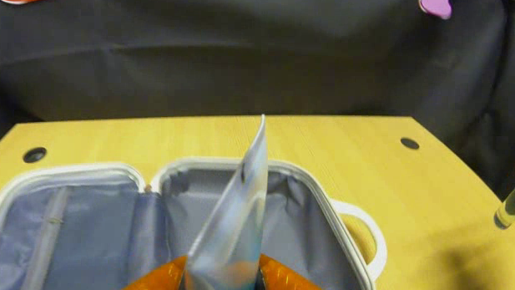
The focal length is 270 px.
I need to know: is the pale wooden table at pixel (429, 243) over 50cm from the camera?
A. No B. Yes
A
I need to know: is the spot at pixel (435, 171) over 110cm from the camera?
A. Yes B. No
B
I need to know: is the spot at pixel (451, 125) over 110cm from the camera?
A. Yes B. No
B
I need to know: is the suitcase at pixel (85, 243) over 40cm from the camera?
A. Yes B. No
B
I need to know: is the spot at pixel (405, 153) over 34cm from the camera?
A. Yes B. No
A
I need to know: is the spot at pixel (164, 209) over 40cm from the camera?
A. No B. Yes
A
